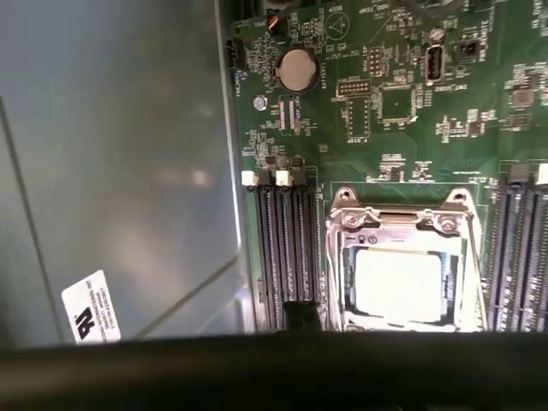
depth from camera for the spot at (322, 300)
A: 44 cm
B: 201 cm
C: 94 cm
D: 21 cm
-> D
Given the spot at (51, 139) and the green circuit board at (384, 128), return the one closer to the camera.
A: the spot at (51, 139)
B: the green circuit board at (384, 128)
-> A
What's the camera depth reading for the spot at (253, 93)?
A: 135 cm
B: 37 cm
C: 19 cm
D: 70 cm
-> C
